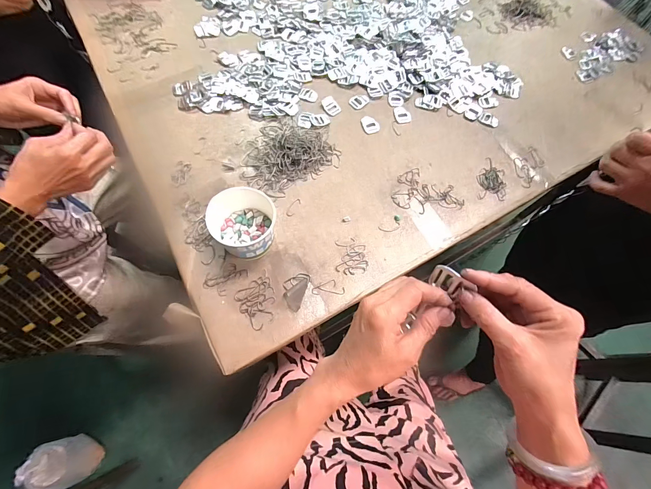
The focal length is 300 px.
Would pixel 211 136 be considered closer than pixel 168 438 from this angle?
Yes

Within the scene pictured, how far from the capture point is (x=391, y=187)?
1.783 ft

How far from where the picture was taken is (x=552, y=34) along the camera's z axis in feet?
2.422

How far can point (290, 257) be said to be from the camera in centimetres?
48.3

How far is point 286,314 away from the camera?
1.463ft

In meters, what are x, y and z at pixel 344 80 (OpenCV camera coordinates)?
(0.040, -0.344, 0.635)

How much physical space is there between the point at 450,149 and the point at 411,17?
34.9 centimetres

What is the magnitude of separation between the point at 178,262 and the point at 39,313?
0.886 feet

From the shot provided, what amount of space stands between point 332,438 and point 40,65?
3.375ft

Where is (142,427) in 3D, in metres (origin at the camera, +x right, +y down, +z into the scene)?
(-0.628, 0.627, 1.034)

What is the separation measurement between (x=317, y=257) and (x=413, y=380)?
0.423 m

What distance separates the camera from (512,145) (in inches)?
23.65

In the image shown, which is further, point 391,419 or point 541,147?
point 541,147

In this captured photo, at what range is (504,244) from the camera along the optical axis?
2.927 ft

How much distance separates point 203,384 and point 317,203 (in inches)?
35.98

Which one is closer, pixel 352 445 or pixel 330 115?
pixel 352 445

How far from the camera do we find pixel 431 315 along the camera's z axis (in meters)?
0.269

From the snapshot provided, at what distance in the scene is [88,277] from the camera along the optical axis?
560 mm

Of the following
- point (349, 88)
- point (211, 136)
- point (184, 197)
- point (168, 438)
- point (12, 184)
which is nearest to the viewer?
point (12, 184)

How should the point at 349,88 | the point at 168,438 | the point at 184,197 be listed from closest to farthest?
the point at 184,197
the point at 349,88
the point at 168,438

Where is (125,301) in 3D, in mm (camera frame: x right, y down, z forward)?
(-409, 115, 616)

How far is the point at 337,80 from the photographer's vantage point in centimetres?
63.6

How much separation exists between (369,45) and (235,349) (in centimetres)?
67.2
